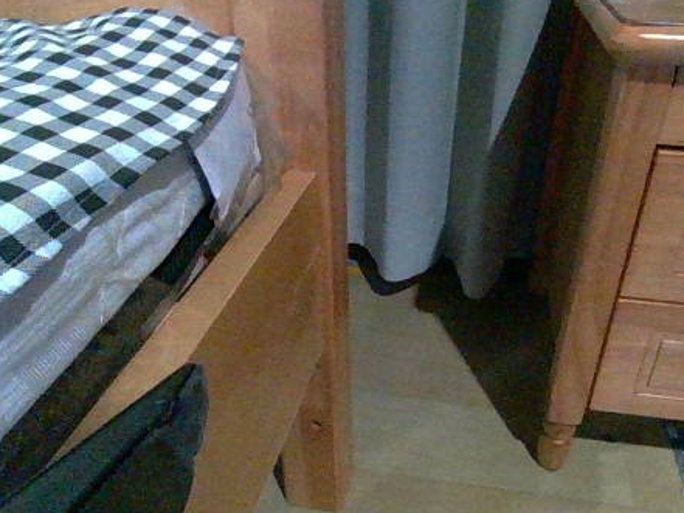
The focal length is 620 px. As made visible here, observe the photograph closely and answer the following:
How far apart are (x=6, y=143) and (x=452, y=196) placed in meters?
0.73

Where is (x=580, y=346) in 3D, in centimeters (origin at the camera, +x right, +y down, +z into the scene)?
(22.1, 8.3, 55.4)

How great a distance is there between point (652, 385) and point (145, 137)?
0.51 meters

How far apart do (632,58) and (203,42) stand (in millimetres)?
283

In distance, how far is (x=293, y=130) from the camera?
424 mm

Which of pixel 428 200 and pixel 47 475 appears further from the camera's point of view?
pixel 428 200

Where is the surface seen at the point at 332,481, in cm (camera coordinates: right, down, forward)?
(-0.9, 22.5, 62.0)

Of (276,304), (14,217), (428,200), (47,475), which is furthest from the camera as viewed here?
(428,200)

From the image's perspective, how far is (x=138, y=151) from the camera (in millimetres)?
272

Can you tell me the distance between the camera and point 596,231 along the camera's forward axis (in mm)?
487

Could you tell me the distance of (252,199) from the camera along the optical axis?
1.296 ft

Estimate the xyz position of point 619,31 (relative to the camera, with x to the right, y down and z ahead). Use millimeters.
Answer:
(190, -154, 409)

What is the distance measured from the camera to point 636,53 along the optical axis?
406 millimetres

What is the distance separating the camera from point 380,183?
2.916 ft

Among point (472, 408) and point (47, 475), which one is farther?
point (472, 408)

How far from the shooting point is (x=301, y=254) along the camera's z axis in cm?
41.3

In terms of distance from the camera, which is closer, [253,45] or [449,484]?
[253,45]

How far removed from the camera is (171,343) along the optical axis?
0.27 m

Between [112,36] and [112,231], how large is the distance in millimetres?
154

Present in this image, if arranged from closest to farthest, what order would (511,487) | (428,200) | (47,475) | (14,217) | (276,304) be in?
1. (47,475)
2. (14,217)
3. (276,304)
4. (511,487)
5. (428,200)

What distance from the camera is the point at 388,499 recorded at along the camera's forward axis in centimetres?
66.5

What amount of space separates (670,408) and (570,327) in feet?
0.47

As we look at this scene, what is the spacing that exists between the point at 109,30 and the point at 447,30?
0.48m
